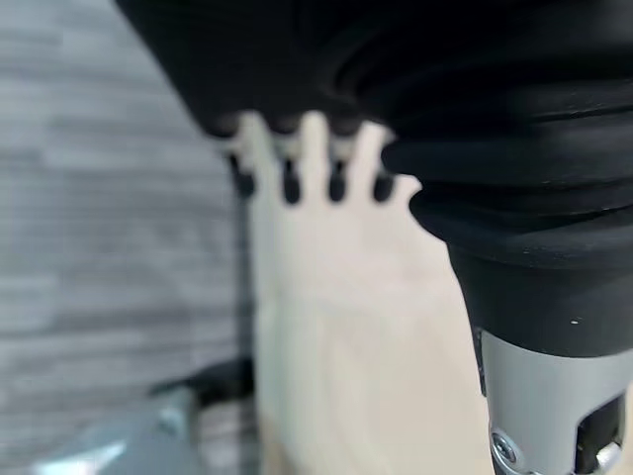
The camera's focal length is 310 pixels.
Q: Please tell me the depth of the point at (274, 83) as seen from the camera. Use metres. Format: JSON
A: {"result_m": 0.104}
Q: Please estimate how far the point at (274, 83) lies from the point at (506, 271). Use metres. Format: JSON
A: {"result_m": 0.091}
Q: Is it the case that the point at (604, 369) is closer to the camera than the point at (474, 160)? Format: JSON
A: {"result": false}
Q: How far into the scene is the point at (595, 294), counting from the camera (metres)? Format: JSON
A: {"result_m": 0.073}
Q: From where this photo was taken, how far away is the point at (276, 57) (metres)? Format: JSON
A: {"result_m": 0.091}
Q: Say how far the point at (595, 294) is from the point at (558, 195). Use metres. Format: JSON
A: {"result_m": 0.030}
